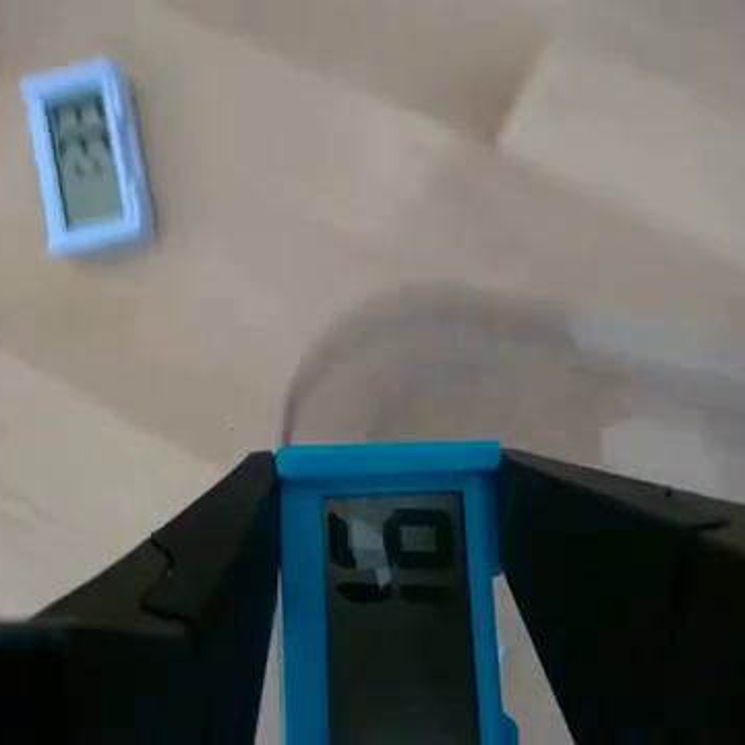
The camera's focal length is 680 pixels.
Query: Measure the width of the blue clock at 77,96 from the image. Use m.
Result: 0.035 m
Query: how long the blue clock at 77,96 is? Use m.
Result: 0.063 m
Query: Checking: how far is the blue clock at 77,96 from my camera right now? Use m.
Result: 0.234 m
